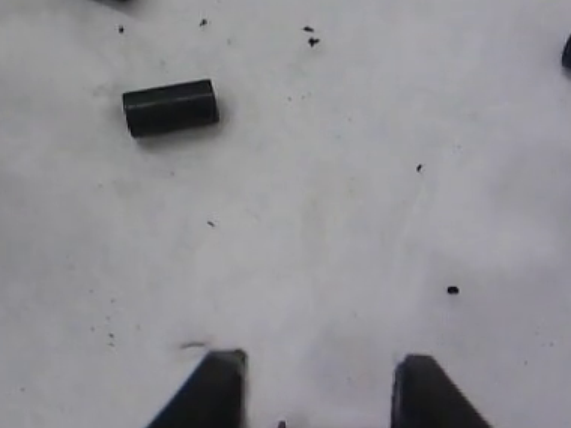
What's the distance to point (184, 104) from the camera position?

It's 282 millimetres away.

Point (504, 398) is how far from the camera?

270 millimetres from the camera.

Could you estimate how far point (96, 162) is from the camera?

The depth is 289 millimetres.

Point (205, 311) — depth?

Close to 276 millimetres.

